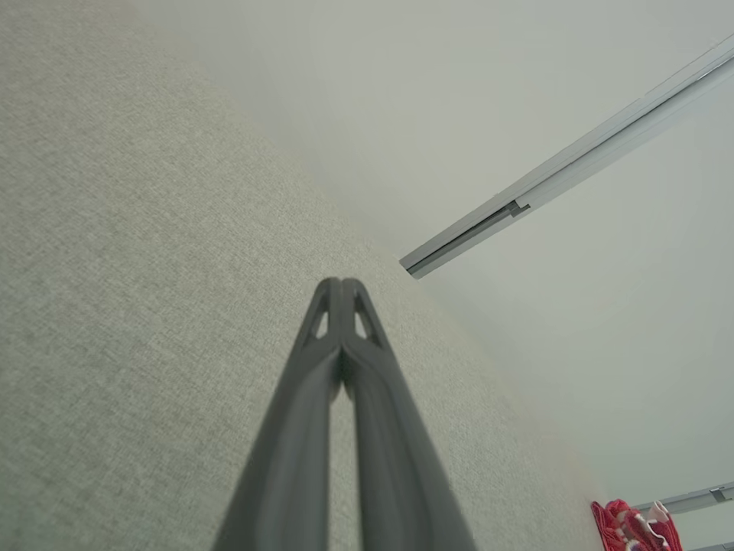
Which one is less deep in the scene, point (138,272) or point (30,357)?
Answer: point (30,357)
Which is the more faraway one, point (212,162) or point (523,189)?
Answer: point (523,189)
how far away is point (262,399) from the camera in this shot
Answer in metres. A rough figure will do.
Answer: 0.20 m
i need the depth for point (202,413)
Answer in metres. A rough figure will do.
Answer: 0.17 m
